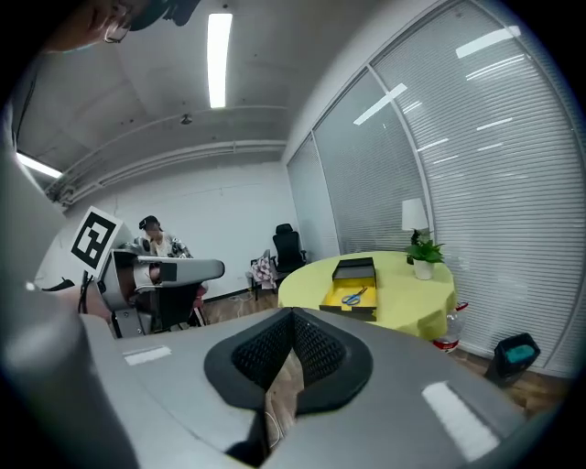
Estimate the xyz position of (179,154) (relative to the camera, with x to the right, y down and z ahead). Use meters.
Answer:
(-1.972, -1.404, 1.774)

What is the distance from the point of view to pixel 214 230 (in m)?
2.48

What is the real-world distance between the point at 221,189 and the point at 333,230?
7.470 ft

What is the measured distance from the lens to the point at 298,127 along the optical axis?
1948mm

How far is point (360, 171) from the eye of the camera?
1213 mm

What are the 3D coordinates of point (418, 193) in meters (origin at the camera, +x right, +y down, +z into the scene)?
(0.899, -0.302, 0.771)

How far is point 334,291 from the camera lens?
0.61 meters

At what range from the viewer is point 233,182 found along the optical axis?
2.58 meters

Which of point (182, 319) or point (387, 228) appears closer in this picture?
point (182, 319)

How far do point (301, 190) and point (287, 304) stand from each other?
208.5 cm

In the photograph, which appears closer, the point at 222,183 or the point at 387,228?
the point at 387,228

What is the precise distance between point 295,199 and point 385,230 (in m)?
1.89

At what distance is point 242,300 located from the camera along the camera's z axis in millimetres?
2262

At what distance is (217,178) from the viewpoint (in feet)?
8.16

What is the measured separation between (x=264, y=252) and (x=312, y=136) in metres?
2.19

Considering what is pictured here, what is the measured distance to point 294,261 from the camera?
101.85 inches

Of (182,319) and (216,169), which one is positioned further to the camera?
(216,169)

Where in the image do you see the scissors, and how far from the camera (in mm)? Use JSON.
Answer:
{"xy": [352, 296], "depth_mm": 533}
